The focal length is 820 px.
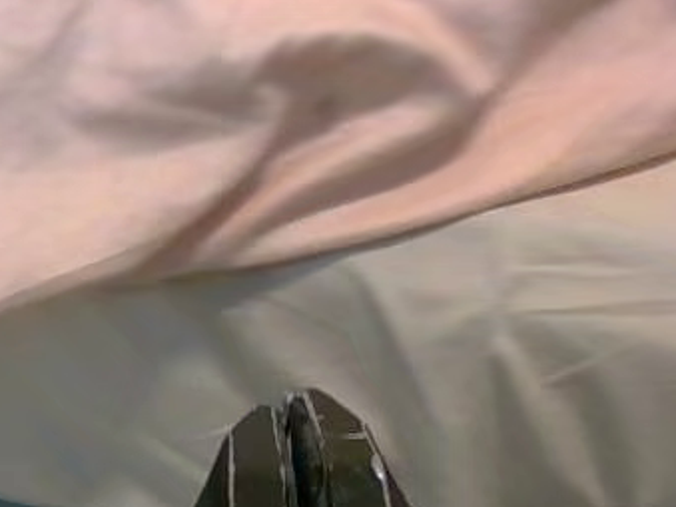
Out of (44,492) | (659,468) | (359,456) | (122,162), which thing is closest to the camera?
(359,456)

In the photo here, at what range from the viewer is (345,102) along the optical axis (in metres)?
0.280

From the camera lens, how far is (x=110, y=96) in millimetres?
258

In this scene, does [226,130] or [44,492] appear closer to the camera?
[226,130]

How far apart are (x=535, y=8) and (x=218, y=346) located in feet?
0.603

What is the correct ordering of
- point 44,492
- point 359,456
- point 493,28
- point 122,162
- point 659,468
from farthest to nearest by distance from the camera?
point 44,492 > point 659,468 > point 493,28 > point 122,162 > point 359,456

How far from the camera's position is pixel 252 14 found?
26.8cm

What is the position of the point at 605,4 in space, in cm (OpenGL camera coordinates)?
(9.9, 9.2, -32.9)

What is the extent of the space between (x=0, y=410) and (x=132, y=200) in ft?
0.686

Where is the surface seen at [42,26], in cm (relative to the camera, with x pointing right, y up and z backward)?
(-9.3, 7.2, -25.5)

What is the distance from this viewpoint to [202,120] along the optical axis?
269mm

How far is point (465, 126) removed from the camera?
30.9cm

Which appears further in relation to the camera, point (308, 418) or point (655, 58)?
point (655, 58)

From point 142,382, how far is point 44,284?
12.2 centimetres

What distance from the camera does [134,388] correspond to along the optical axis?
382 millimetres

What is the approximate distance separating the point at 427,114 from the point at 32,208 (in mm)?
136

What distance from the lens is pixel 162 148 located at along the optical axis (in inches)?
10.46

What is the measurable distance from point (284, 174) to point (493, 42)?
8.4cm

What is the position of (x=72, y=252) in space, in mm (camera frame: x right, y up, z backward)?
(-88, 1, -264)

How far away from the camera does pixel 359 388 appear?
35.2cm

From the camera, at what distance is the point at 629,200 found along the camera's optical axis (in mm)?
340

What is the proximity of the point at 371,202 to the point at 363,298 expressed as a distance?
4.8cm

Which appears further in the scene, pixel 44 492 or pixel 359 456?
pixel 44 492
